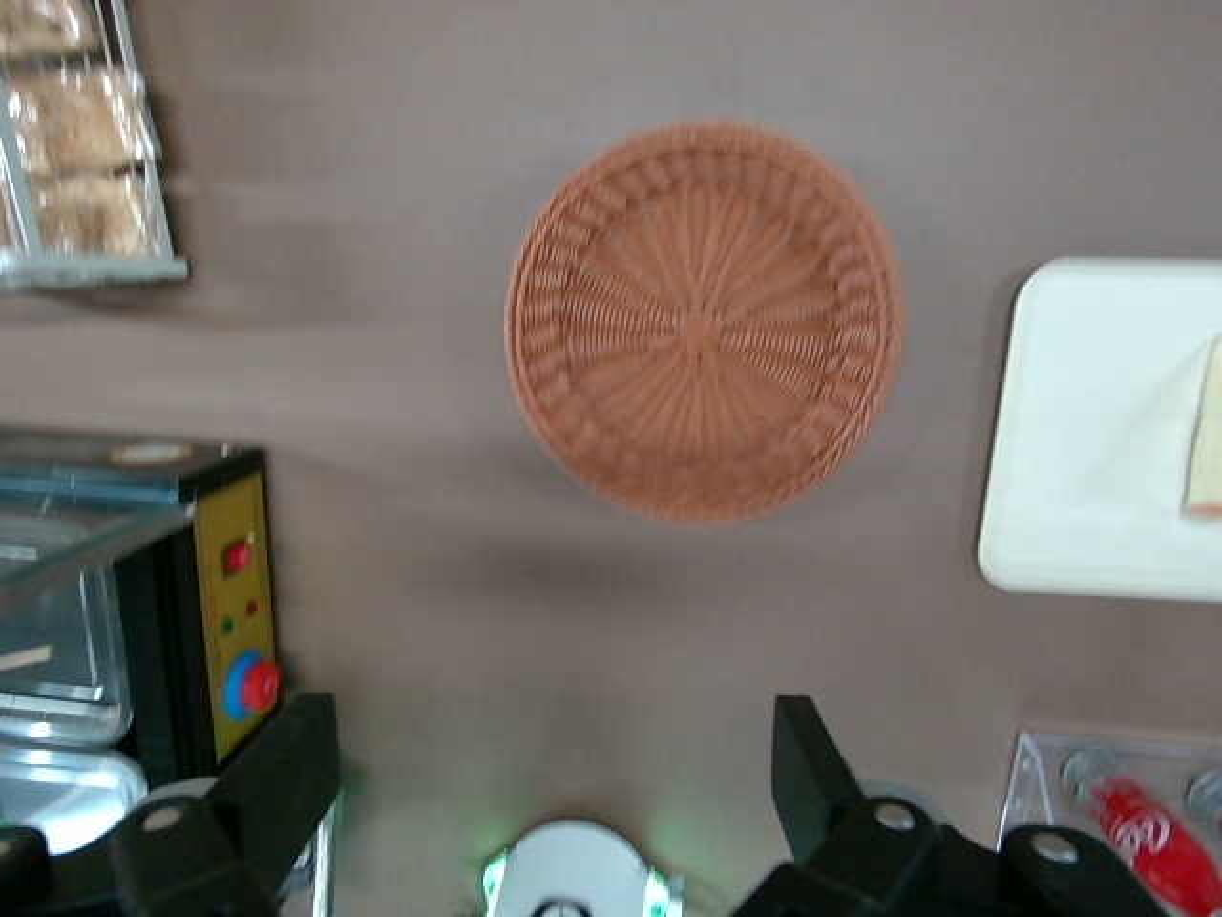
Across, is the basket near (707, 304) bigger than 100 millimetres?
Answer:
Yes.
